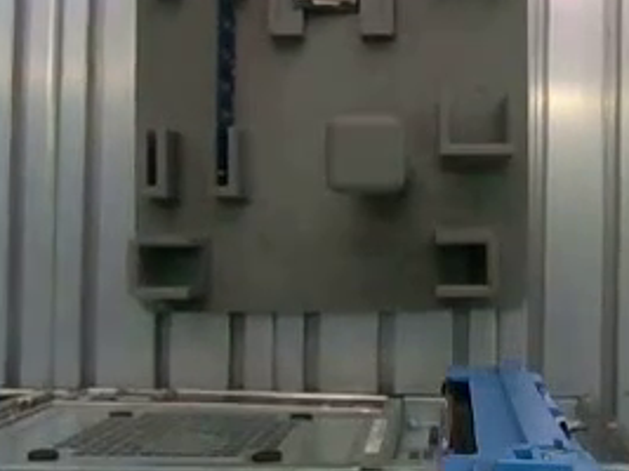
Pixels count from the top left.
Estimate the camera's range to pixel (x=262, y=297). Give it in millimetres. 503 mm
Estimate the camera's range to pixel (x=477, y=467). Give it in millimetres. 142 mm
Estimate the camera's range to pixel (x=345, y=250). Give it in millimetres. 497 mm
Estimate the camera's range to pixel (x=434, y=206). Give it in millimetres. 490 mm
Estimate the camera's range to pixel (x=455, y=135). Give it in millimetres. 484 mm
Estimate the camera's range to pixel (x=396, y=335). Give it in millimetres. 499 mm
